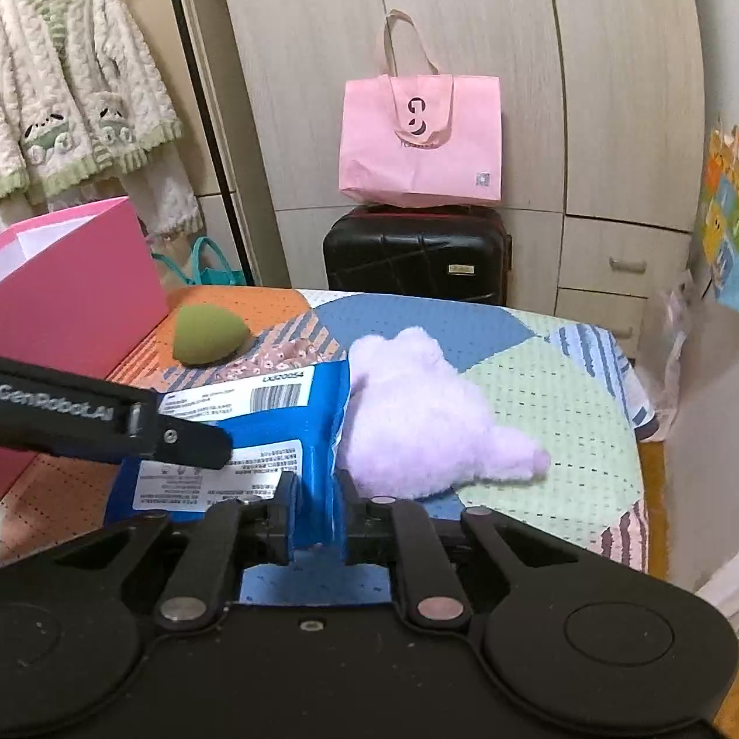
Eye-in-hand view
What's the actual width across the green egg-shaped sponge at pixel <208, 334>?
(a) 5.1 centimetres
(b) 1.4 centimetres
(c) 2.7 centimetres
a
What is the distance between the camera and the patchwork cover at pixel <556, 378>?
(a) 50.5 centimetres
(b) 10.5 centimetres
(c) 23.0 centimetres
c
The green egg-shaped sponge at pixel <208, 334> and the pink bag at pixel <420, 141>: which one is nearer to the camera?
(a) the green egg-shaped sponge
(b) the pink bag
a
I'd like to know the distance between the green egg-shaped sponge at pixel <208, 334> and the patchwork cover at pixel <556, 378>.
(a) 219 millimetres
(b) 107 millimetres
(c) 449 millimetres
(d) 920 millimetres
a
